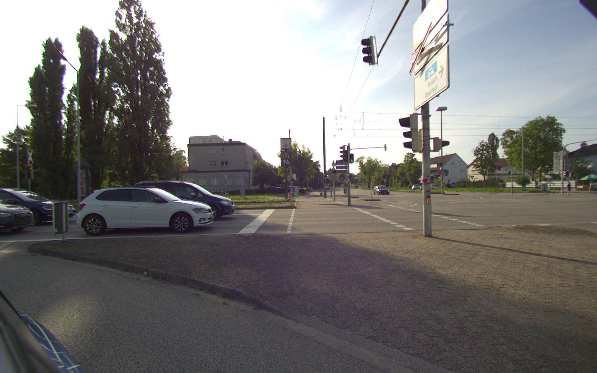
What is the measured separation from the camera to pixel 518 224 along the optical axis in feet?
33.4

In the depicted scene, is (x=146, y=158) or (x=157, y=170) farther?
(x=157, y=170)

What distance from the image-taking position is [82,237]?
9.22 meters

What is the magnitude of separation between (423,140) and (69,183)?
63.8 metres

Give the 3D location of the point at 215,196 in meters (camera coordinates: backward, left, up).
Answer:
(-13.43, 3.37, -0.46)

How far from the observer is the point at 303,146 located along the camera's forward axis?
62.8 m

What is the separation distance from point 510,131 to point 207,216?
76553mm

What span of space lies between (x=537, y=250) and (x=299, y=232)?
5.62 metres

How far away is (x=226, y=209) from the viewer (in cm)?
1290

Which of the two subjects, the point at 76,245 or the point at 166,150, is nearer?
the point at 76,245

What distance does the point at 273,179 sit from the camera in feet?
199

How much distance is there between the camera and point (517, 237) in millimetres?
7784

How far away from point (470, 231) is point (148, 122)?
44969 mm

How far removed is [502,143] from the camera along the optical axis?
6802 cm

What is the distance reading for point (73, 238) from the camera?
29.6ft

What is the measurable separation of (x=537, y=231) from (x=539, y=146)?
2681 inches

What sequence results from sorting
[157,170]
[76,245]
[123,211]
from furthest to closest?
[157,170]
[123,211]
[76,245]

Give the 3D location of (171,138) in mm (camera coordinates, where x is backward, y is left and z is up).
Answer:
(-54806, 21577, 8122)

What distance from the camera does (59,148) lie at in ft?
170

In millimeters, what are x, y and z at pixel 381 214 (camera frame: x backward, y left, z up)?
(-14365, -4084, -1310)

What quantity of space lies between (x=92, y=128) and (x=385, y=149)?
136ft

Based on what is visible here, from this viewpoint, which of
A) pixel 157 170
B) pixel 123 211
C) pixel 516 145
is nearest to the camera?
pixel 123 211
